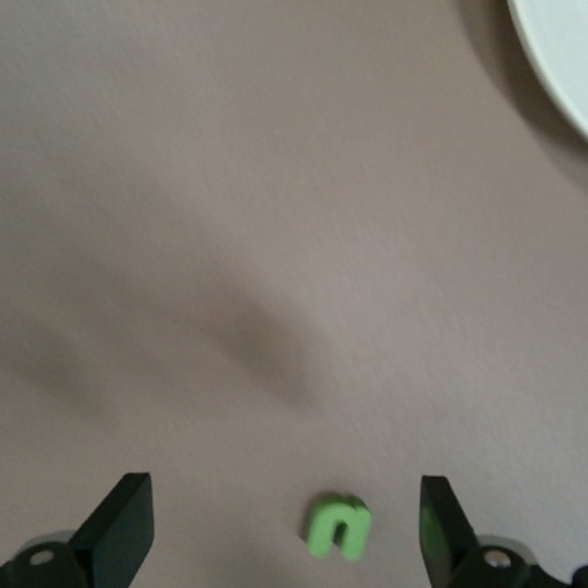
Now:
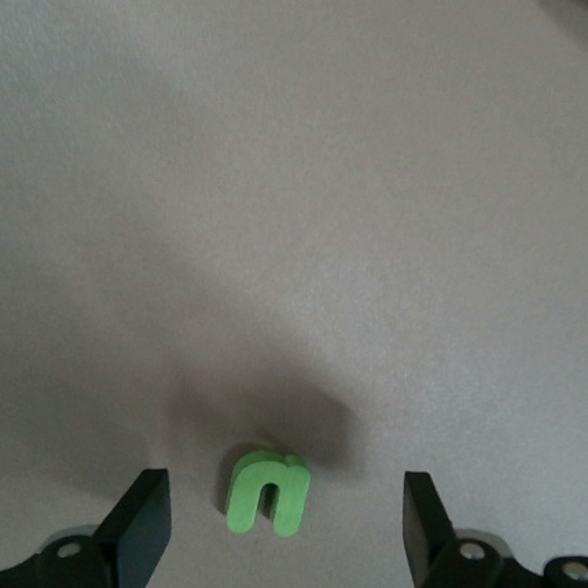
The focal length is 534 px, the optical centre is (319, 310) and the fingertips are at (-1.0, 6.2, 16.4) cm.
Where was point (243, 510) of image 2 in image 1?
[321, 542]
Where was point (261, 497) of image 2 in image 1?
[334, 531]
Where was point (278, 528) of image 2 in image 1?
[346, 554]
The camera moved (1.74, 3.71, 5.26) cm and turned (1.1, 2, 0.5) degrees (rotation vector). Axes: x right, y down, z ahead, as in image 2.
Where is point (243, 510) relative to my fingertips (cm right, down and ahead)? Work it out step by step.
Same point in image 1: (321, 542)
Lens distortion: small
With the camera's turn undone = (321, 542) rotated by (-1.1, -2, -0.5) degrees = (304, 554)
Disparity in x = 304 - 243 = 61 px
Pixels from centre = 304 - 319 = -15 px
Depth = (focal length * move right - pixels from centre * move ahead) / disparity = (534 * 1.74 - (-15) * 5.26) / 61 = (929.16 - (-78.9)) / 61 = 1008.06 / 61 = 16.5 cm
Right of the camera = (x - centre x) * depth / focal length = (243 - 319) * 16.5 / 534 = -2.3 cm
Down from the camera = (y - centre y) * depth / focal length = (510 - 310) * 16.5 / 534 = 6.2 cm
Offset = (right, down, depth) - fingertips = (-2.3, 6.2, 16.5) - (-1.0, 6.2, 16.4) = (-1.3, 0.0, 0.1) cm
Between the fingers? yes
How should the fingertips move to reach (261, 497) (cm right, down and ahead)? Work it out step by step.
Same point in image 1: (334, 531)
Lens distortion: small
With the camera's turn undone = (334, 531) rotated by (-1.1, -2, -0.5) degrees = (317, 543)
Disparity in x = 317 - 261 = 56 px
Pixels from centre = 317 - 319 = -2 px
Depth = (focal length * move right - pixels from centre * move ahead) / disparity = (534 * 1.74 - (-2) * 5.26) / 56 = (929.16 - (-10.52)) / 56 = 939.68 / 56 = 16.8 cm
Right of the camera = (x - centre x) * depth / focal length = (261 - 319) * 16.8 / 534 = -1.8 cm
Down from the camera = (y - centre y) * depth / focal length = (497 - 310) * 16.8 / 534 = 5.9 cm
Offset = (right, down, depth) - fingertips = (-1.8, 5.9, 16.8) - (-1.0, 6.2, 16.4) = (-0.8, -0.3, 0.4) cm
Between the fingers? yes
